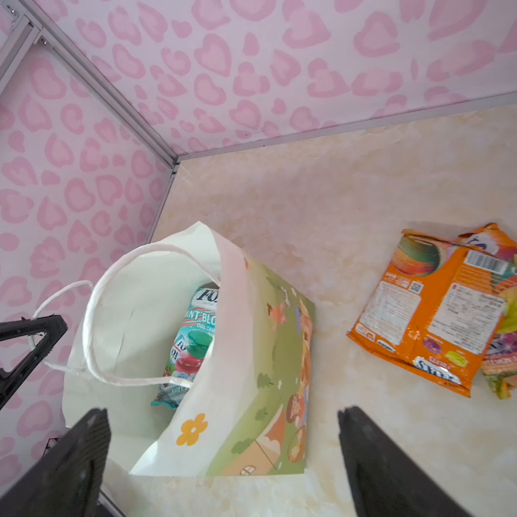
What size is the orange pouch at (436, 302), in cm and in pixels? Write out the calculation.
True span ≈ 15.0 cm
Endpoints: (406, 369), (463, 244)
Span in the image = √((463 - 406)² + (369 - 244)²) = 137 px
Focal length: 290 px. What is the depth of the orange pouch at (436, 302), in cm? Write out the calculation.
Depth = focal length · true span / span in the image = 290 · 15.0 / 137 = 31.8 cm
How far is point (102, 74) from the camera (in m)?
0.66
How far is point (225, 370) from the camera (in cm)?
21.4
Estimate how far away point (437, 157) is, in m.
0.43
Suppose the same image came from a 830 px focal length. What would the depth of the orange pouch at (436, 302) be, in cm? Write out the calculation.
Depth = focal length · true span / span in the image = 830 · 15.0 / 137 = 90.9 cm
